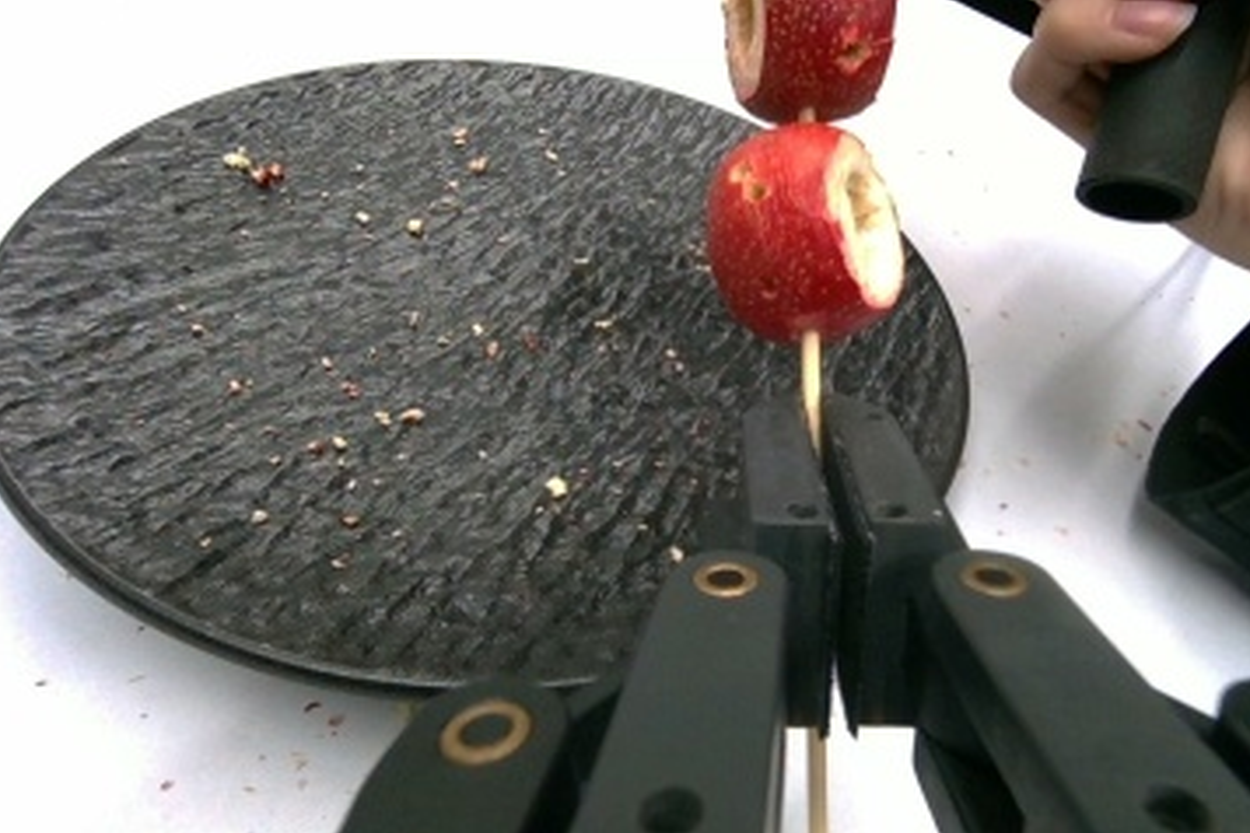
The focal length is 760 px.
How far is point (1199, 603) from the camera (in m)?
0.180
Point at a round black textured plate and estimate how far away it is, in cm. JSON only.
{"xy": [239, 323], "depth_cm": 16.0}
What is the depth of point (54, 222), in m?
0.155
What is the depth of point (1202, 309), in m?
0.277
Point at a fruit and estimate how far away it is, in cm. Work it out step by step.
Pixel: (807, 253)
Edges: (805, 124), (805, 334)
Span in the image = 334 - 124 = 210 px
Real span ~ 2.7 cm
Depth = focal length * real span / span in the image = 760 * 2.7 / 210 = 9.8 cm
